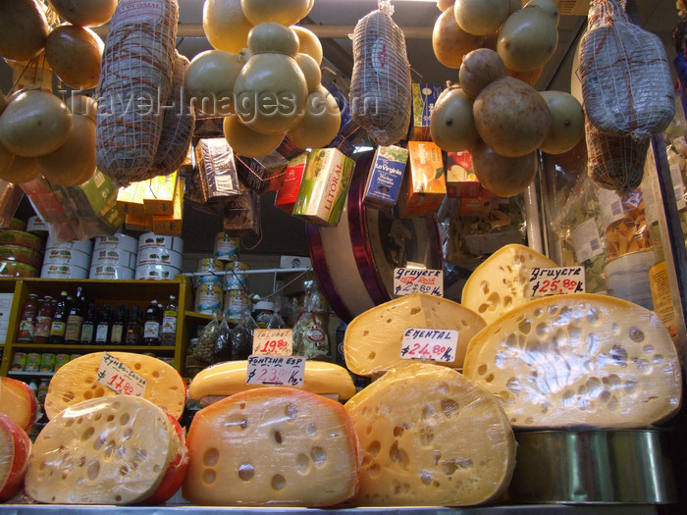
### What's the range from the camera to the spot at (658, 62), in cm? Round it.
It's 106 cm away.

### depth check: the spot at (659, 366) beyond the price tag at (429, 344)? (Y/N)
N

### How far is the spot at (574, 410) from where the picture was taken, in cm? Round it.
The camera is 100 cm from the spot at (574, 410).

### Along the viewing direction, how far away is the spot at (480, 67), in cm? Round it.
Somewhere near 110 cm.

